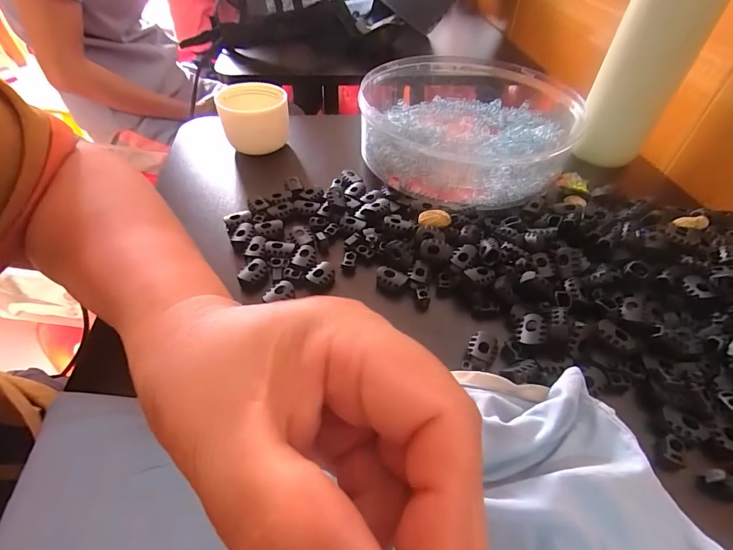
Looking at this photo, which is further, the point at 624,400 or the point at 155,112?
the point at 155,112

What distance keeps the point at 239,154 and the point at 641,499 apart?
0.391 meters

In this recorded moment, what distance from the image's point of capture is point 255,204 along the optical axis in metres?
0.319

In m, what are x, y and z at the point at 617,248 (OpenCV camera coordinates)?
(0.176, -0.019, 0.271)

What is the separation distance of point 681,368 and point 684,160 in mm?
261

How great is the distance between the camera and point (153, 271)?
0.162 m

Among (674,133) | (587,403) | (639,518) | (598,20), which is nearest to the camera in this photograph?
(639,518)

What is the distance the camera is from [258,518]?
3.04 inches

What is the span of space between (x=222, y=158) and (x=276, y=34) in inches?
11.93

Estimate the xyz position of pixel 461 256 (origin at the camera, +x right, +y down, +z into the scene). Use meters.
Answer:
(0.067, -0.013, 0.270)

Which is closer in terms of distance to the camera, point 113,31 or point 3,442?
point 3,442

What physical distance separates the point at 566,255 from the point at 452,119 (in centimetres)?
22.0

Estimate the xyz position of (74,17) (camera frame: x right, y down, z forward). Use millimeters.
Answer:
(-464, -409, 611)

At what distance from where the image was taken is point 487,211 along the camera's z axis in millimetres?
320

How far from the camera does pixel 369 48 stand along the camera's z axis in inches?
23.25

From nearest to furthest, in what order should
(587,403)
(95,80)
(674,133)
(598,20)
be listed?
1. (587,403)
2. (674,133)
3. (598,20)
4. (95,80)

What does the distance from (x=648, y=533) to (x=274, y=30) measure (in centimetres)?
75.2

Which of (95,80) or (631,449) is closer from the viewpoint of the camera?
(631,449)

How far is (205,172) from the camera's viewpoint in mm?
490

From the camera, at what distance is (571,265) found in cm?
26.1

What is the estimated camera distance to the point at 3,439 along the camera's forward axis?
0.204 metres

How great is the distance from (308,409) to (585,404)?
16.7cm

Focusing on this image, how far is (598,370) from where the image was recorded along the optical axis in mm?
219
